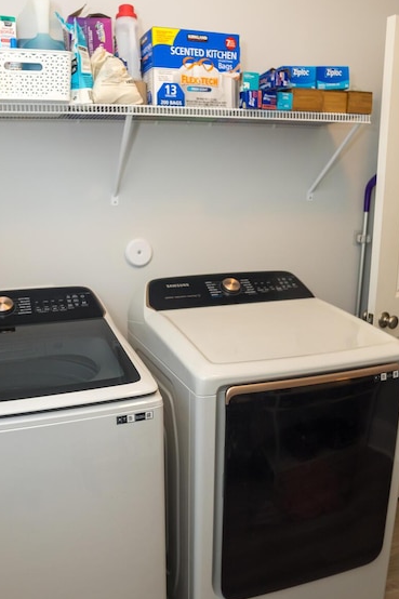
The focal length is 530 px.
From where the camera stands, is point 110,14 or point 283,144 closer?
point 110,14

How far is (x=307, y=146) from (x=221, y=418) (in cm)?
131

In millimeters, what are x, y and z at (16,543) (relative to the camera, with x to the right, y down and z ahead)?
(-406, 541, 1114)

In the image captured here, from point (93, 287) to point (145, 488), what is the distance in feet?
2.88

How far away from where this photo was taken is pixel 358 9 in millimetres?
2175

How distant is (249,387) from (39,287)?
0.89 metres

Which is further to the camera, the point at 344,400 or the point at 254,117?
the point at 254,117

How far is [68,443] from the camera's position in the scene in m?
1.12

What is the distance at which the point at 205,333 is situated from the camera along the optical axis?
148cm

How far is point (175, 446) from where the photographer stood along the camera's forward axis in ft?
4.65

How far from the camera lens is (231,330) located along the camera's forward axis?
152cm

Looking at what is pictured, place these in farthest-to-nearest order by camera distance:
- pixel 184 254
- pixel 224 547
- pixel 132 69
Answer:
pixel 184 254
pixel 132 69
pixel 224 547

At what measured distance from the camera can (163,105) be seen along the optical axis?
5.24 ft

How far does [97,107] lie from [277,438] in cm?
103

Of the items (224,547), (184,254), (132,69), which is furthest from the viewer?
(184,254)

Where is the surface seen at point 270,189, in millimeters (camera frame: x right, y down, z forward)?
(274, -424, 2134)

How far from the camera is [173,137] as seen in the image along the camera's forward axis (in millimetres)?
1923

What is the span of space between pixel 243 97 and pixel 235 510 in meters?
1.26

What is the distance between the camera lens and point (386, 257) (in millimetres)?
1998

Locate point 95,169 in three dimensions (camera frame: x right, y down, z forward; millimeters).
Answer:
(-361, -444, 1833)

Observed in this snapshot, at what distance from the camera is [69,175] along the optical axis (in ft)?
5.91

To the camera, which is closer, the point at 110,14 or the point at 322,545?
the point at 322,545

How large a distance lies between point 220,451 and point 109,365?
1.16ft
